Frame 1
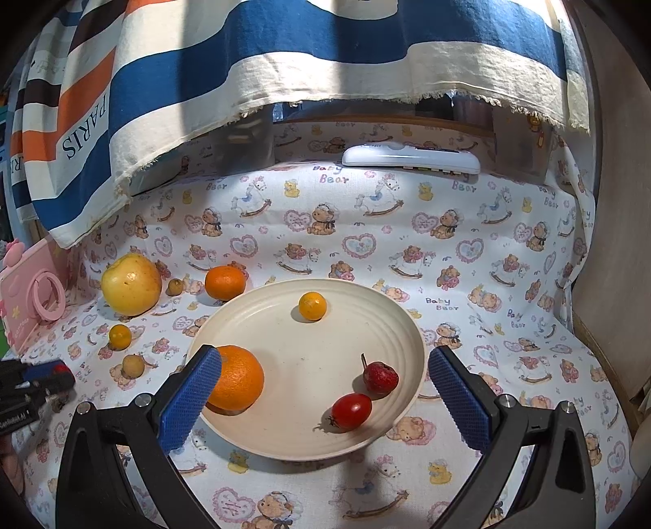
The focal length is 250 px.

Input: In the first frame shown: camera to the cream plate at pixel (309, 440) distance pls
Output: 138 mm
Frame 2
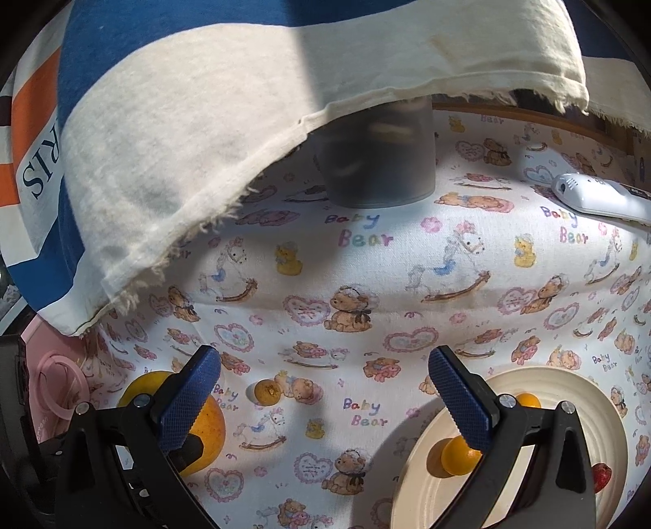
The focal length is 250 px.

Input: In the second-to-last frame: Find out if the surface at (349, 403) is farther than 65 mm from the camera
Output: yes
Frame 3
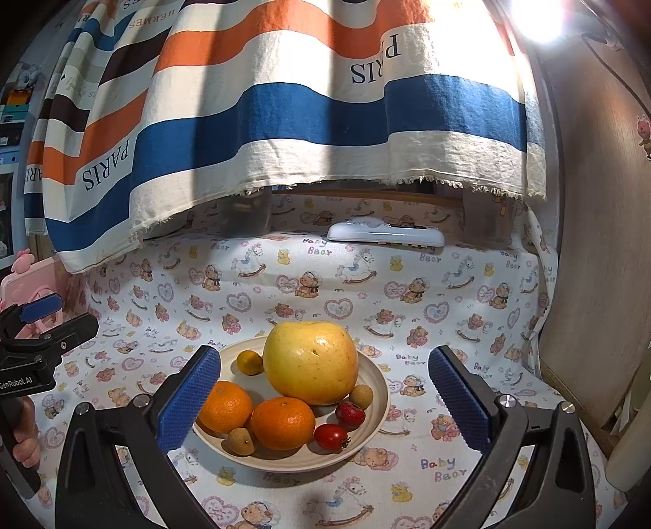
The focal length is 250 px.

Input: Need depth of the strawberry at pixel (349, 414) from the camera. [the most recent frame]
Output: 183 mm
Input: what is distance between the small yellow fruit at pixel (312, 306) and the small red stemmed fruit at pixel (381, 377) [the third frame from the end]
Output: 101 mm
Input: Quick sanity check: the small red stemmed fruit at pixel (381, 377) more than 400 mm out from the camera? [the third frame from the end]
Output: no
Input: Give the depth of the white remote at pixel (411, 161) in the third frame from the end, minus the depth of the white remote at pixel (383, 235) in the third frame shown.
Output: -68 mm
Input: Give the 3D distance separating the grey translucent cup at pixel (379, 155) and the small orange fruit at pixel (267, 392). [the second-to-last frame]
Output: 193 mm
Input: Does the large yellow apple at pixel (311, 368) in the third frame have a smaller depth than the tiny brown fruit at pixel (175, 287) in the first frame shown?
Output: yes
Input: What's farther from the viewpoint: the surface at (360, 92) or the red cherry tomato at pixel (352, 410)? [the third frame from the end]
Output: the surface at (360, 92)
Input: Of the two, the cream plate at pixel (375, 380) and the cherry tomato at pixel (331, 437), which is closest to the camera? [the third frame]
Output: the cherry tomato
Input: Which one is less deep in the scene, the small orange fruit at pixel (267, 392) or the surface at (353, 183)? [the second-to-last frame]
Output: the surface at (353, 183)
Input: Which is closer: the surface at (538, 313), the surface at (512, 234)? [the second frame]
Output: the surface at (512, 234)
